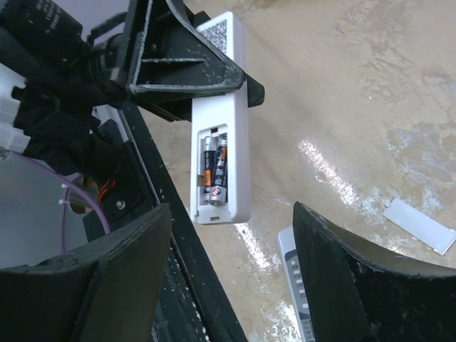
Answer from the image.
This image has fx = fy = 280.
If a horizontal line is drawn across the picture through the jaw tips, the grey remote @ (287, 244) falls below it.
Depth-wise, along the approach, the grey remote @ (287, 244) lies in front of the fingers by 57 millimeters.
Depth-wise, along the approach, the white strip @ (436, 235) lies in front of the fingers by 44 millimeters.
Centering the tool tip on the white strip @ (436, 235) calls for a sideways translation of 196 millimeters to the right.
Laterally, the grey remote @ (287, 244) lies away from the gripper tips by 60 millimeters to the right.
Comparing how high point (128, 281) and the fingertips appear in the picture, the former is lower.
